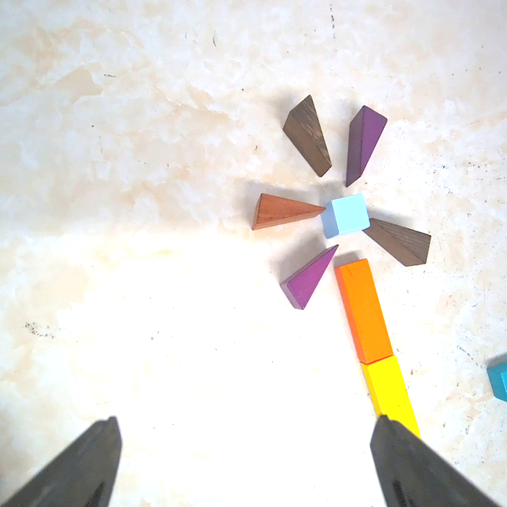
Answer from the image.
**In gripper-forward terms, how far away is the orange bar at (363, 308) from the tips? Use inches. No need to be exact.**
6

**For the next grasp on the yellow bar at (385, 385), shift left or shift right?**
right

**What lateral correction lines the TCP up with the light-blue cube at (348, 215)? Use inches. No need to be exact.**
right: 4

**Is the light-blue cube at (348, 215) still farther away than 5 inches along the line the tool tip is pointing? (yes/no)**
yes

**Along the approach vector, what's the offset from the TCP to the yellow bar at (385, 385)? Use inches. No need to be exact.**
5

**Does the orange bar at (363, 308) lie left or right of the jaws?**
right

